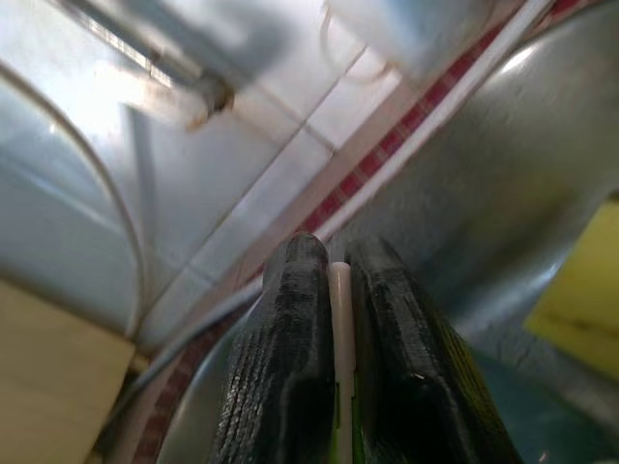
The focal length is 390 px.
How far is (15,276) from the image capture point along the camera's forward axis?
0.397 metres

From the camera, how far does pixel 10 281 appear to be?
0.385m

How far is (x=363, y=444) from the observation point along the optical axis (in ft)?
0.226

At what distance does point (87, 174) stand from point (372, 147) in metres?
0.257

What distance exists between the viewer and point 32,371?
33.4 centimetres

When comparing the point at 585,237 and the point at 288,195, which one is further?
the point at 288,195

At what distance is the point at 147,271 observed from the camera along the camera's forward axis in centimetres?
39.8

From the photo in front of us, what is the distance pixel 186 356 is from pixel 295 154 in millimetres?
198

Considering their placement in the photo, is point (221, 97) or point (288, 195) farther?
point (288, 195)

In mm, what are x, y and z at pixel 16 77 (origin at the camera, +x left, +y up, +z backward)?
(185, 93, -244)

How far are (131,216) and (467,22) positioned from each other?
315mm

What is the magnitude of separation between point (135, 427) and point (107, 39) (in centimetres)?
31.0

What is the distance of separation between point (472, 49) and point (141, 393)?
389 millimetres

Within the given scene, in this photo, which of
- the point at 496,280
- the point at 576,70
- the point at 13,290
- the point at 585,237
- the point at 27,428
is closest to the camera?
the point at 576,70

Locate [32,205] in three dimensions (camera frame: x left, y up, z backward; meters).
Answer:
(0.264, 0.019, -0.367)

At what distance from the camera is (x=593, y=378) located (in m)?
0.206

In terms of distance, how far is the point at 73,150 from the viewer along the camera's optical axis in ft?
1.105

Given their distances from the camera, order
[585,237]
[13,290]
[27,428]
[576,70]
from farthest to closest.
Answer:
[13,290], [27,428], [585,237], [576,70]

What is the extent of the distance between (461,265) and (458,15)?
6.10 inches

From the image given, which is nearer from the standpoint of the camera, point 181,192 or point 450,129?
point 450,129

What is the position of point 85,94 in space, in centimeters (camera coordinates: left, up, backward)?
(18.1, 10.6, -31.1)

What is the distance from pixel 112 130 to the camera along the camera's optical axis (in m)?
0.325

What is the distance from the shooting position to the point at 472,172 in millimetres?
232
